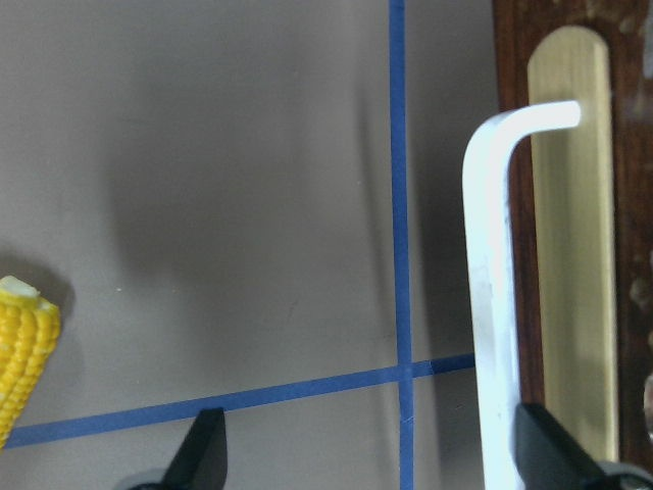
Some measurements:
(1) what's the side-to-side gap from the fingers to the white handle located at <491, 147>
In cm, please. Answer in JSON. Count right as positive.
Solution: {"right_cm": 3.2}
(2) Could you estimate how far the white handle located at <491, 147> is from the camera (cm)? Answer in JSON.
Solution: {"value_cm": 13.1}
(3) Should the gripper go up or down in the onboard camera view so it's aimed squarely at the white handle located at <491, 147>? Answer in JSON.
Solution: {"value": "up"}
